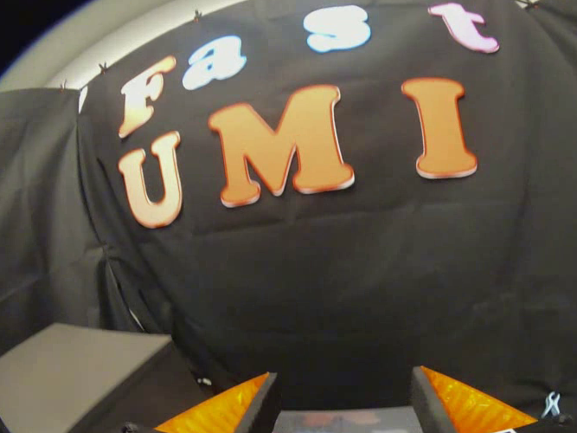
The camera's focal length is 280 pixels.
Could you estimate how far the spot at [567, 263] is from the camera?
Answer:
20.2 inches.
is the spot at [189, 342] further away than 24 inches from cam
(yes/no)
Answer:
Yes.
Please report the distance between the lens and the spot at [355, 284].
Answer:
29.2 inches.
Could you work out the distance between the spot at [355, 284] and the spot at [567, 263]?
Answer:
26.3 inches.
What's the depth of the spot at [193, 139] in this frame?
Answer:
33.0 inches.
